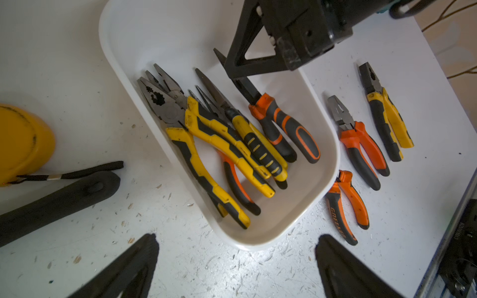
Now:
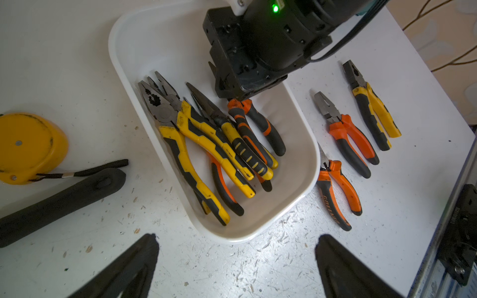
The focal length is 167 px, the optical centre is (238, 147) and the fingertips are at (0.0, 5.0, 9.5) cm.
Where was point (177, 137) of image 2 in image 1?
[186, 139]
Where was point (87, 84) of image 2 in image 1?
[77, 73]
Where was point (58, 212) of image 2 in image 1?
[43, 219]
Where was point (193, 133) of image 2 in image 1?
[204, 133]
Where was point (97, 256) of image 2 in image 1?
[86, 268]
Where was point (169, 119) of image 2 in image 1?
[176, 119]
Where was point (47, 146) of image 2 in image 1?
[29, 144]
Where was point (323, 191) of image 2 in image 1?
[331, 203]
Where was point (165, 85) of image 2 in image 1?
[167, 79]
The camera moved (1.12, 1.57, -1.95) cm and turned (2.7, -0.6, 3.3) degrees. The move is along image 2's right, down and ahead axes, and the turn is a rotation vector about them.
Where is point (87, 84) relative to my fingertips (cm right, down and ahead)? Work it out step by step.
Match in image 1: (77, 73)
Lens distortion: small
Without the rotation = (77, 73) rotated by (-2.7, 0.6, -3.3) degrees = (80, 92)
Shift in y = 92 - 84 = 8 px, too small to triangulate
Depth by eye ≈ 20.0 cm
Right of the camera ≈ -18.2 cm
Down from the camera ≈ -7.1 cm
From the fingertips = (right, down, depth) - fingertips = (-18.2, -7.1, 20.0) - (0.0, 5.0, 9.5) = (-18.2, -12.1, 10.5) cm
Between the fingers? no
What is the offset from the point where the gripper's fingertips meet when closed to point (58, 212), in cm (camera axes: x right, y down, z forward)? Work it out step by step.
Match in image 1: (43, 219)
Lens distortion: small
Without the rotation = (43, 219) rotated by (-2.7, 0.6, -3.3) degrees = (47, 239)
Shift in y = 239 - 212 = 27 px
Pixels from centre = 239 - 147 = 92 px
Depth = (focal length · move down - pixels from centre · move ahead) / shift = (167 · 1.57 - 92 · (-1.95)) / 27 = (262.19 - (-179.4)) / 27 = 441.59 / 27 = 16.4 cm
Right of the camera ≈ -17.8 cm
Down from the camera ≈ 6.0 cm
From the fingertips = (right, down, depth) - fingertips = (-17.8, 6.0, 16.4) - (0.0, 5.0, 9.5) = (-17.8, 1.0, 6.9) cm
Between the fingers? no
